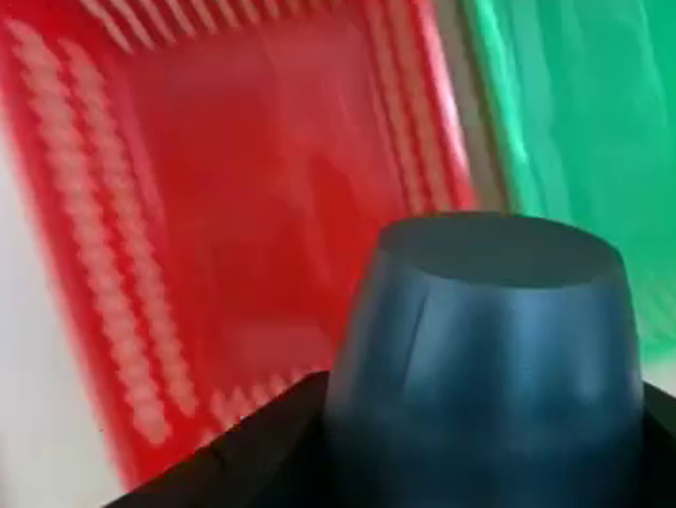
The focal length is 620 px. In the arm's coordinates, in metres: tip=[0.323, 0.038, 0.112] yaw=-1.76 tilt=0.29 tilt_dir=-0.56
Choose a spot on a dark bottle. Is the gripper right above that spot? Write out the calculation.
Dark bottle: pixel (482, 409)
Going straight down, the gripper lands at: (467, 394)
Offset right in the image ≈ -0.006 m (measured in the arm's xy plane; from this camera angle, the point appears right of the landing spot)
Offset up in the image ≈ 0.008 m (measured in the arm's xy plane; from this camera angle, the point appears below the landing spot)
Image right, in the arm's axes = (cos(yaw), sin(yaw)) = (cos(-1.76), sin(-1.76)) = (-0.188, -0.982)
Image up, in the arm's axes = (-sin(yaw), cos(yaw)) = (0.982, -0.188)
Move = offset right · image right + offset up · image up = -0.006 · (-0.188, -0.982) + 0.008 · (0.982, -0.188) = (0.009, 0.004) m
Goal = tip + move = (0.323, 0.038) + (0.009, 0.004) = (0.332, 0.042) m
Distance to move = √(0.009² + 0.004²) = 0.010 m
Lined up (within 0.02 m)? 0.010 < 0.02, so yes
